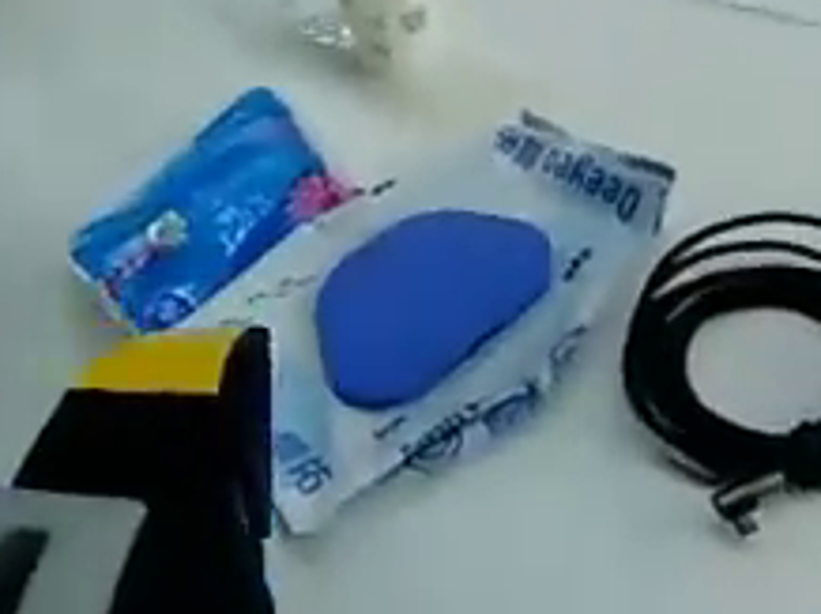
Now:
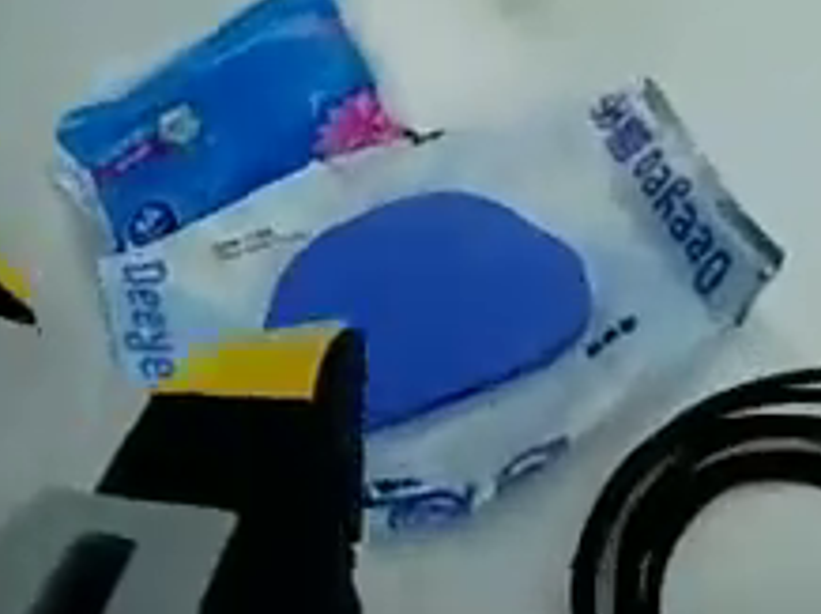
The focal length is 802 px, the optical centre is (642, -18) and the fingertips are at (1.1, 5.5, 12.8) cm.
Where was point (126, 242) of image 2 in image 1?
[151, 330]
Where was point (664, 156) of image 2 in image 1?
[561, 150]
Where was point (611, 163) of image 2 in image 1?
[523, 171]
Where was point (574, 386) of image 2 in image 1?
[567, 300]
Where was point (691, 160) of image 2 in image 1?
[580, 145]
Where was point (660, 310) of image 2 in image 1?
[602, 238]
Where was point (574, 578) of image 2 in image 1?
[631, 402]
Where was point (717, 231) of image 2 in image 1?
[623, 176]
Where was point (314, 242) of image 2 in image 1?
[330, 277]
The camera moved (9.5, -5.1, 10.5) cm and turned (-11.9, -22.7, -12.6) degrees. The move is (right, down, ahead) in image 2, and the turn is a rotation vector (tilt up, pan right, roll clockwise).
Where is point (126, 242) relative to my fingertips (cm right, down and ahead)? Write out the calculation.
Match in image 1: (151, 330)
Lens distortion: significant, but it mostly cancels in the depth
Corrected for the turn = (151, 330) rotated by (11.9, 22.7, 12.6) degrees = (497, 50)
Shift in x = 497 - 126 = 371 px
Pixels from centre = 497 - 642 = -145 px
Depth = (focal length · move right - pixels from centre · move ahead) / shift = (802 · 9.5 - (-145) · 10.5) / 371 = (7619 - (-1522.5)) / 371 = 9141.5 / 371 = 24.6 cm
Right of the camera ≈ -19.6 cm
Down from the camera ≈ 9.9 cm
Offset = (right, down, depth) - fingertips = (-19.6, 9.9, 24.6) - (1.1, 5.5, 12.8) = (-20.7, 4.4, 11.8) cm
Would the fingertips close on that exact spot? no
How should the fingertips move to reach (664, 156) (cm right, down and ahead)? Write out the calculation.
Match in image 1: (561, 150)
Lens distortion: small
Corrected for the turn = (561, 150) rotated by (11.9, 22.7, 12.6) degrees = (866, -3)
Shift in x = 866 - 664 = 202 px
Pixels from centre = 866 - 642 = 224 px
Depth = (focal length · move right - pixels from centre · move ahead) / shift = (802 · 9.5 - 224 · 10.5) / 202 = (7619 - 2352) / 202 = 5267 / 202 = 26.1 cm
Right of the camera = (x - centre x) · depth / focal length = (664 - 642) · 26.1 / 802 = 0.7 cm
Down from the camera = (y - centre y) · depth / focal length = (156 - (-18)) · 26.1 / 802 = 5.7 cm
Offset = (right, down, depth) - fingertips = (0.7, 5.7, 26.1) - (1.1, 5.5, 12.8) = (-0.4, 0.2, 13.3) cm
Would the fingertips close on that exact spot? no
